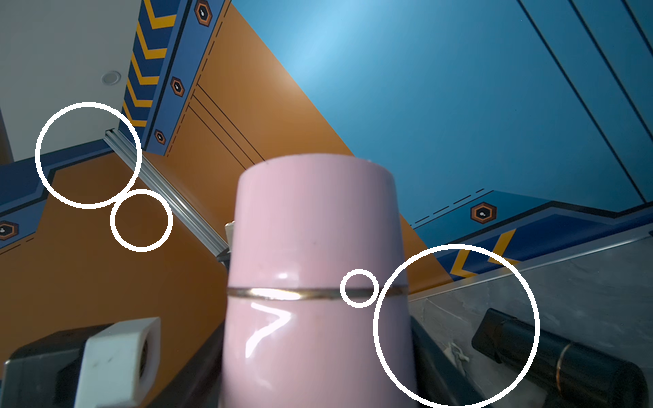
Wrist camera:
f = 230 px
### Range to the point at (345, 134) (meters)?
0.494

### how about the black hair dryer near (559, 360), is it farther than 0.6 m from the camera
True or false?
false

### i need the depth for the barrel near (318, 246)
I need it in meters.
0.062

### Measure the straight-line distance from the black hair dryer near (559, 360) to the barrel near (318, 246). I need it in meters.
0.373

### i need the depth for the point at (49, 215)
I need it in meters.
0.613

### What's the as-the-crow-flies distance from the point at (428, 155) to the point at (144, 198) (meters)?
0.879

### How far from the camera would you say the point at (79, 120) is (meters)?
0.678

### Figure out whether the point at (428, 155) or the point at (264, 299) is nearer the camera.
point at (264, 299)

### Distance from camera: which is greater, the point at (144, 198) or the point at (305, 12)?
point at (144, 198)

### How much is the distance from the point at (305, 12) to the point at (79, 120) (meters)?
0.742

